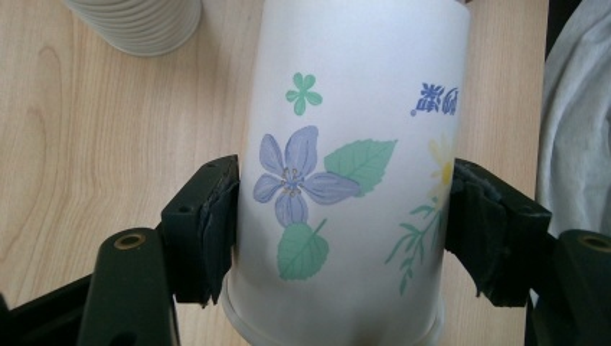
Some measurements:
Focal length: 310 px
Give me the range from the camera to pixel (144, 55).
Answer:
~20.8 centimetres
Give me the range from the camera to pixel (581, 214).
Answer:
~22.6 centimetres
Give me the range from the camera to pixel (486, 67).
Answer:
~23.0 centimetres
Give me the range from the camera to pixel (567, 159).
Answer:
~23.0 centimetres
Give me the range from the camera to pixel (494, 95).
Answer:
~22.9 centimetres
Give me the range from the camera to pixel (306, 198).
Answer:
~6.6 centimetres
